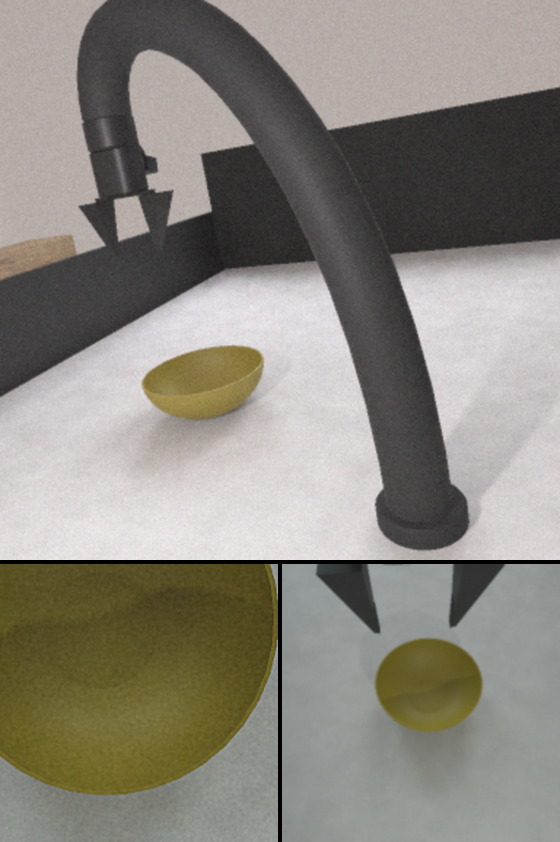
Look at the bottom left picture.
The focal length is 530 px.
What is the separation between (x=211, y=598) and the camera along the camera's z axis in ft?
1.20

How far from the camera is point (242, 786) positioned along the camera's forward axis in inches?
16.19

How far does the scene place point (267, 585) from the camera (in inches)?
12.89

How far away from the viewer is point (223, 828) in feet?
1.36
